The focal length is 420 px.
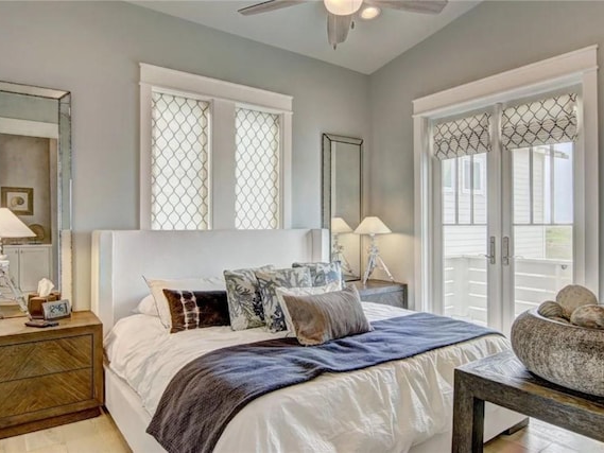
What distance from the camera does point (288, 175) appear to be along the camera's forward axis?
4.21 m

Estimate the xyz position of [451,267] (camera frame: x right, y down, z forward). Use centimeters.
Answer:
(150, 41, 424)

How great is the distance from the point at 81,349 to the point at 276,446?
1.82 m

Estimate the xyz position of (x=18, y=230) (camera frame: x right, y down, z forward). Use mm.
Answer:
(-1808, 27, 2671)

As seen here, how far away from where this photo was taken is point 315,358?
2.04 metres

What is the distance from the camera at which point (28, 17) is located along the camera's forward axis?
299 cm

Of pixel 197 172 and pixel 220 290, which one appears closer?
pixel 220 290

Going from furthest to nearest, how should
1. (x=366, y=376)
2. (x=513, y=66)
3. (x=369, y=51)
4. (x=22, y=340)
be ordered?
(x=369, y=51)
(x=513, y=66)
(x=22, y=340)
(x=366, y=376)

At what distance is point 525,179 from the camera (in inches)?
143

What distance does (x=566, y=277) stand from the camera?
3.35 m

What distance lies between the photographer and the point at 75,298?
3190 millimetres

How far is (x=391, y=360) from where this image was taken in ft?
6.73

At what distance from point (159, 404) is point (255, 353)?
497 mm

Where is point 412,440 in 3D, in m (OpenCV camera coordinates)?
(0.50, 0.97, 1.90)

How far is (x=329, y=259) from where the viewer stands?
438cm

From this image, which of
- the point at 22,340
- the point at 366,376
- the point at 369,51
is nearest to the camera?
the point at 366,376

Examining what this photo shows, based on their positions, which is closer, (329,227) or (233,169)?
(233,169)

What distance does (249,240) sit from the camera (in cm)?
382

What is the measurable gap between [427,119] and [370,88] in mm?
883

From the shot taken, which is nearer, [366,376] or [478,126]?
[366,376]

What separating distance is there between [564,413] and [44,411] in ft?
9.45

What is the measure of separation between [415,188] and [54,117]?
3295 millimetres

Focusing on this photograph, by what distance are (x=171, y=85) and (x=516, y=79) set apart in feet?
9.52
